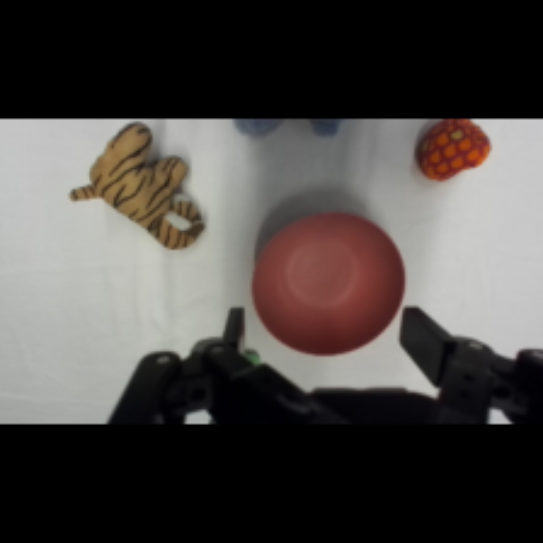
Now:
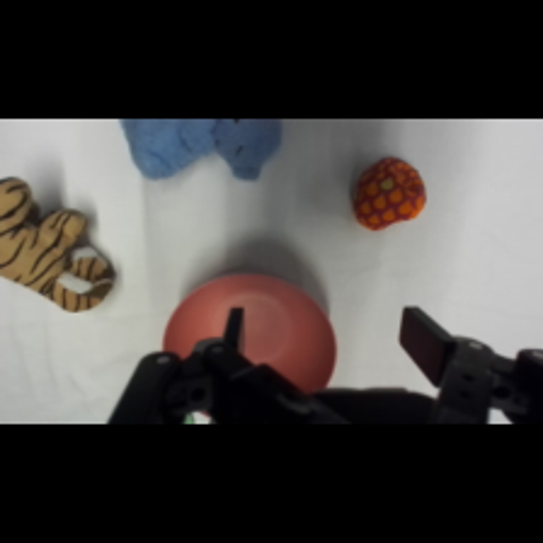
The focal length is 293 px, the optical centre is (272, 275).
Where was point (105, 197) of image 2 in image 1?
[200, 150]
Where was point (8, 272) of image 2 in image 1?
[128, 206]
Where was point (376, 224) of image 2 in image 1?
[444, 172]
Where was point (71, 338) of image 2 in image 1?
[156, 280]
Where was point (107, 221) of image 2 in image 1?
[200, 172]
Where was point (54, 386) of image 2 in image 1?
[137, 325]
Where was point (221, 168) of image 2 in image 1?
[303, 126]
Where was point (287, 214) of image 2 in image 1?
[358, 168]
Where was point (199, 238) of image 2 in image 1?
[279, 189]
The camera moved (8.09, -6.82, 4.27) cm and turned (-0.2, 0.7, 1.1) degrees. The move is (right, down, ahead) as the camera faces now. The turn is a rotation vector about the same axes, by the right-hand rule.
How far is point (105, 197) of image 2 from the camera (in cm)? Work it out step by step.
In image 1: (200, 150)
Lens distortion: small
With the camera's turn undone = (200, 150) rotated by (0.2, -0.7, -1.1) degrees = (194, 150)
Disparity in x = 194 − 105 = 89 px
Pixels from centre = 194 − 272 = -78 px
Depth = (focal length × move right − pixels from centre × move ahead) / disparity = (293 × 8.09 − (-78) × 4.27) / 89 = (2370.37 − (-333.06)) / 89 = 2703.43 / 89 = 30.4 cm
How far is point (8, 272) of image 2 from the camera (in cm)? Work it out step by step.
In image 1: (128, 206)
Lens distortion: small
With the camera's turn undone = (128, 206) rotated by (0.2, -0.7, -1.1) degrees = (122, 207)
Disparity in x = 122 − 8 = 114 px
Pixels from centre = 122 − 272 = -150 px
Depth = (focal length × move right − pixels from centre × move ahead) / disparity = (293 × 8.09 − (-150) × 4.27) / 114 = (2370.37 − (-640.5)) / 114 = 3010.87 / 114 = 26.4 cm
